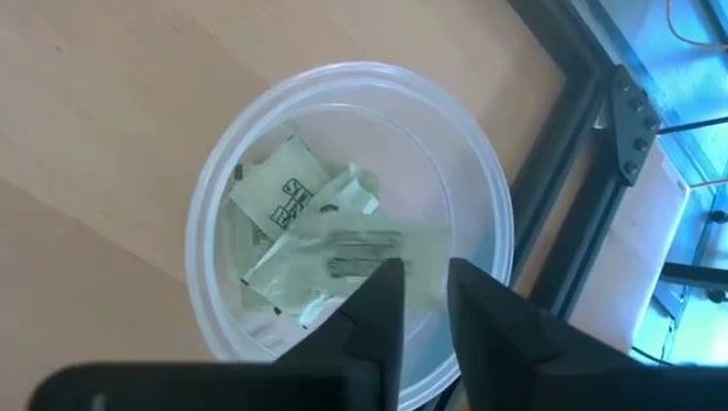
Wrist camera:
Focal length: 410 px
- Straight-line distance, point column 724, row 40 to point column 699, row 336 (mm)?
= 1557
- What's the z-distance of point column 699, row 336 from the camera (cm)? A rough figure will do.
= 201
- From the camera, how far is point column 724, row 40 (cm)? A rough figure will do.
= 212
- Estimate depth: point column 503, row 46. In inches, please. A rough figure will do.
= 10
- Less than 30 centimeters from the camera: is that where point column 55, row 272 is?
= Yes.
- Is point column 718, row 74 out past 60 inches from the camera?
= Yes.
